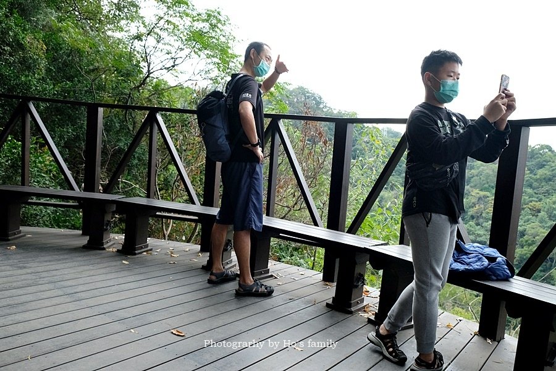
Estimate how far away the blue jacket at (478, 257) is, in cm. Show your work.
Edge pixels: (452, 255), (515, 271)
Real span ≈ 30.4 cm
Span in the image = √((515 − 452)² + (271 − 255)²) = 65 px
Focal length ≈ 440 px
Distance from the camera = focal length × real span / span in the image = 440 × 30.4 / 65 = 205.8 cm
